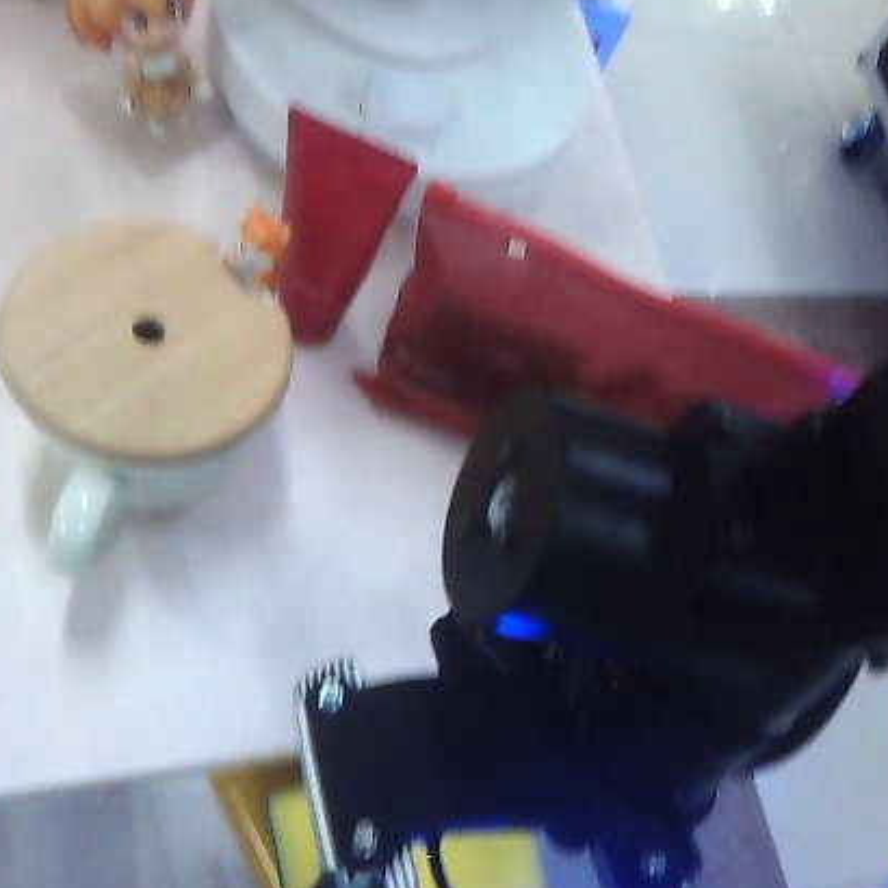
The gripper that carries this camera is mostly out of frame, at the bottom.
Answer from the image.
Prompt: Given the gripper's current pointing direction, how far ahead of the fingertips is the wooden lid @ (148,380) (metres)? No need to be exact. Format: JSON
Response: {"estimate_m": 0.26}

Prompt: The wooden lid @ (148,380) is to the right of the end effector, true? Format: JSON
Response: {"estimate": false}

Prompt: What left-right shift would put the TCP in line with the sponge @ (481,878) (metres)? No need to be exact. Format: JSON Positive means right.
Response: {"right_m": 0.02}

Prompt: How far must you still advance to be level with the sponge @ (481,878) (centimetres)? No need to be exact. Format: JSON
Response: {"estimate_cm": 22}

